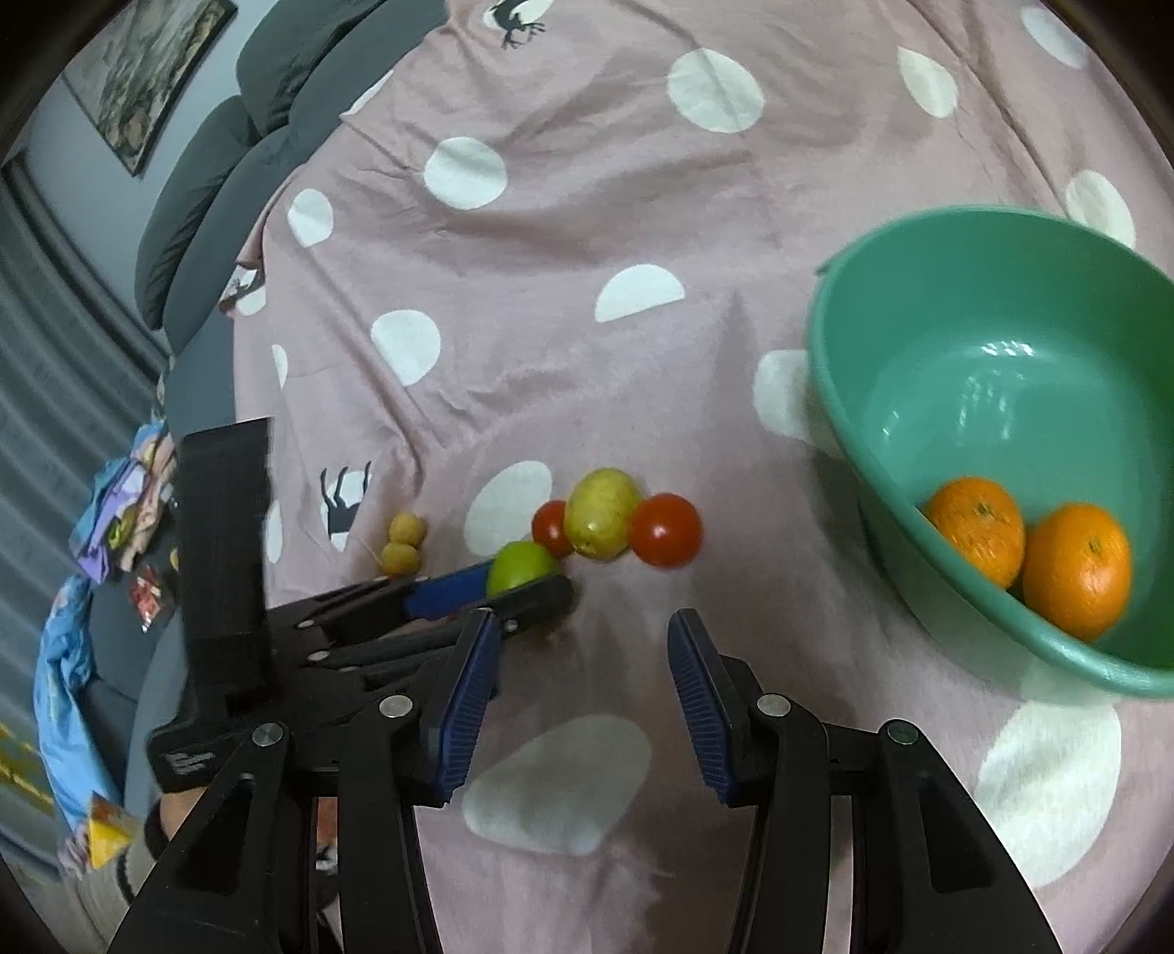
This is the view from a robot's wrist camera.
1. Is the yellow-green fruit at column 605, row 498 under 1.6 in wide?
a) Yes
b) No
a
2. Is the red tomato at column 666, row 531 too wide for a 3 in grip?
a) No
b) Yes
a
